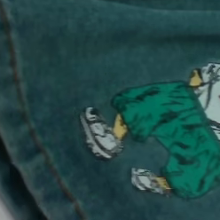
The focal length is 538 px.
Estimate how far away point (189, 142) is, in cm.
25.8
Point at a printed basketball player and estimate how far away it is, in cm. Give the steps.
Position in the image: (202, 126)
Opposite edges: (176, 83), (210, 189)
Span in the image = √((210 − 176)² + (189 − 83)²) = 111 px
Real span ≈ 5.8 cm
Distance from the camera = focal length × real span / span in the image = 538 × 5.8 / 111 = 28.1 cm
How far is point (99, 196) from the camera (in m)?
0.210
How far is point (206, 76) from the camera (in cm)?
29.7
